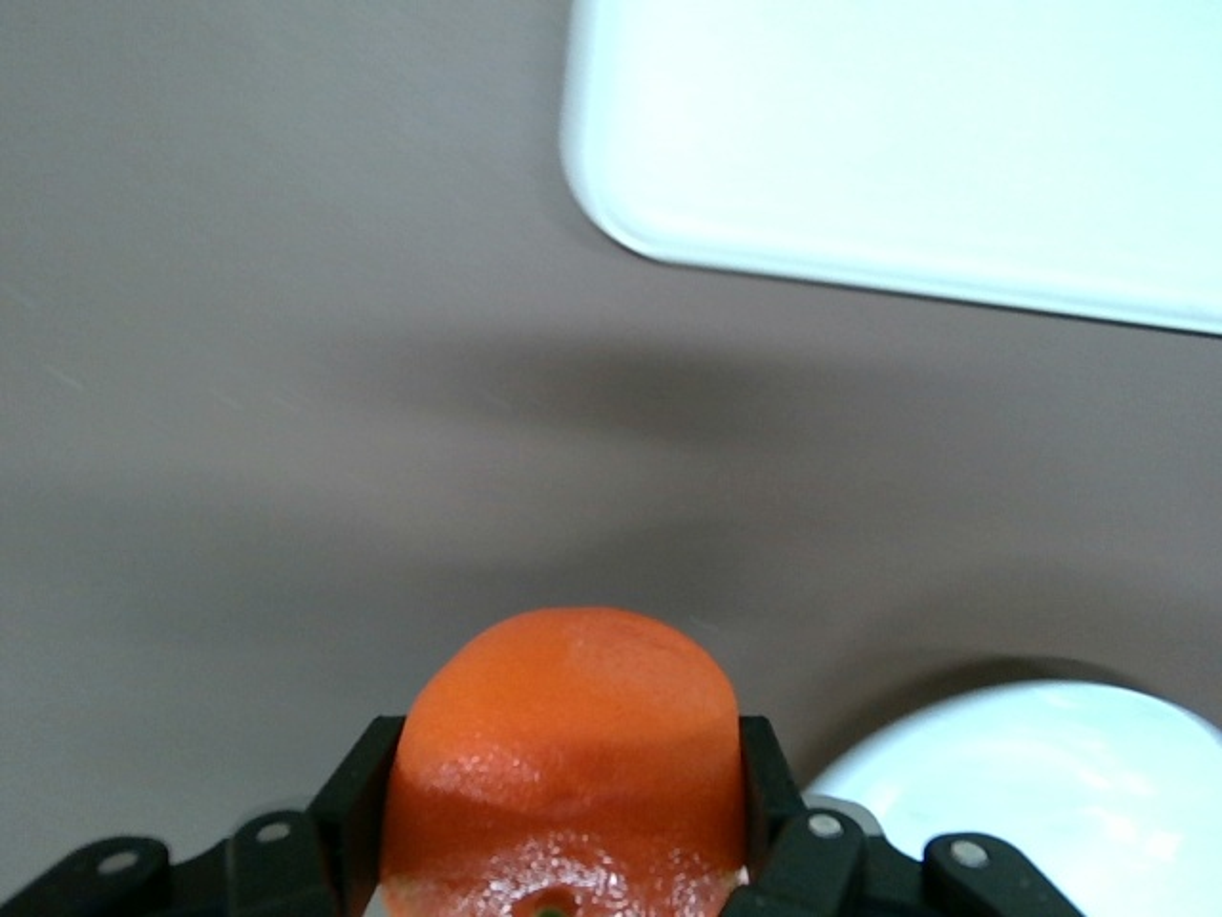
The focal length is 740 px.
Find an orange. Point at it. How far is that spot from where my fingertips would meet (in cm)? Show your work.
Where the fingertips would meet: at (570, 746), depth ~ 16.4 cm
Orange: at (566, 778), depth ~ 11.9 cm
Ahead = object depth - fingertip depth = 11.9 - 16.4 = -4.5 cm
Right of the fingertips ~ 0.2 cm
Down from the fingertips ~ -1.2 cm
Straight-line distance = sqrt(ahead**2 + right**2 + down**2) = sqrt((-4.5)**2 + 0.2**2 + (-1.2)**2) = 4.7 cm
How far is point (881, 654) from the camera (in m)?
0.328
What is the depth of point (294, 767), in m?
0.329
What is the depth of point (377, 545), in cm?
29.7
